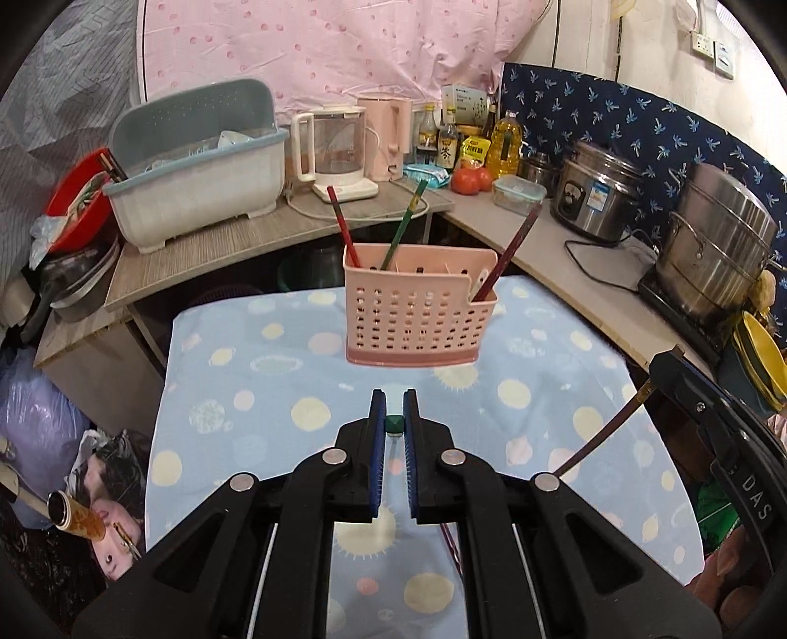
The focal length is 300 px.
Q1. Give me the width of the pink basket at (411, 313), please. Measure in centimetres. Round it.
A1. Looks like 18 centimetres.

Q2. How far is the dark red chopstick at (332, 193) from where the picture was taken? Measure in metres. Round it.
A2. Close to 0.32 metres.

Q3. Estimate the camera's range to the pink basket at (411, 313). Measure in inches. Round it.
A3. Approximately 14 inches.

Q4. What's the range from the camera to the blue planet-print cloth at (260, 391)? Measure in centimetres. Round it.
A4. Roughly 35 centimetres from the viewpoint.

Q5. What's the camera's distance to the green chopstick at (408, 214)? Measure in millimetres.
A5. It's roughly 333 millimetres from the lens.

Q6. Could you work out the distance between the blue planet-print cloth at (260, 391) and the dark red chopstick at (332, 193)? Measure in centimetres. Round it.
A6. Looks like 26 centimetres.

